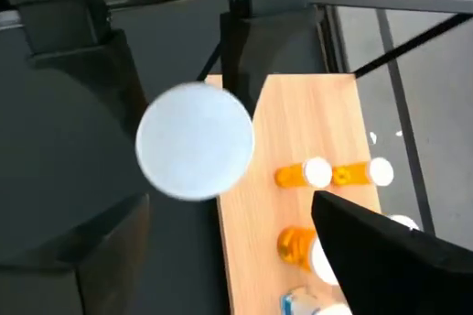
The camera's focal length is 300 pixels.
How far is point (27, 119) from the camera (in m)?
0.305
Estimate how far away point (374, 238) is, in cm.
7.3
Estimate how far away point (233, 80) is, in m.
0.133
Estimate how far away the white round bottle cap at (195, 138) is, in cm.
11.4
